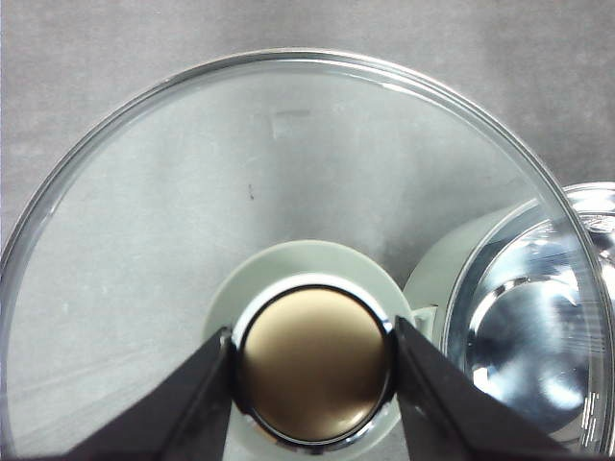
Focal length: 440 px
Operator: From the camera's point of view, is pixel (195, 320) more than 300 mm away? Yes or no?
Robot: yes
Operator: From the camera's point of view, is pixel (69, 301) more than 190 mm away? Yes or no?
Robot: yes
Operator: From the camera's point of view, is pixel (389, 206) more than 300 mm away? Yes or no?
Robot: yes
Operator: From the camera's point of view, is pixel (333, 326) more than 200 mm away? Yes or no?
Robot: no
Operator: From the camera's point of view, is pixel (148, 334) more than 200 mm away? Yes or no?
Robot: yes
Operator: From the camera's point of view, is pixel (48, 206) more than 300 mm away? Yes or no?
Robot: no
